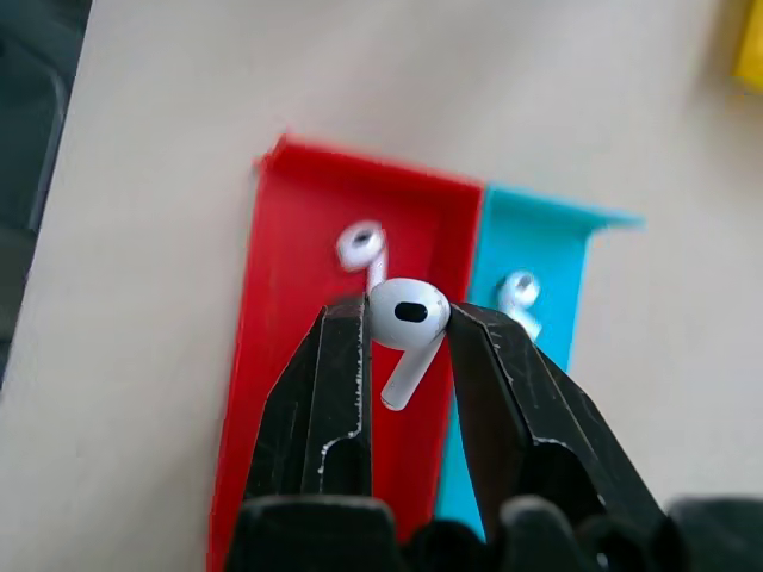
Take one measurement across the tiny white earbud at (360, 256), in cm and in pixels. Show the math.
Real span ≈ 1.7 cm
Edge pixels: (339, 262), (386, 251)
Span in pixels = √((386 - 339)² + (262 - 251)²) = 48 px
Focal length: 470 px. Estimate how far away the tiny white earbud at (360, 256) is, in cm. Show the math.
Depth = focal length · real span / span in pixels = 470 · 1.7 / 48 = 16.6 cm
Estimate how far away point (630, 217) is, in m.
0.212
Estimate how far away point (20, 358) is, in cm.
14.7
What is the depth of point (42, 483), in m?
0.152
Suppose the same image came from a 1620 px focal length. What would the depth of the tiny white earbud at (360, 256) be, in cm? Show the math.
Depth = focal length · real span / span in pixels = 1620 · 1.7 / 48 = 57.4 cm
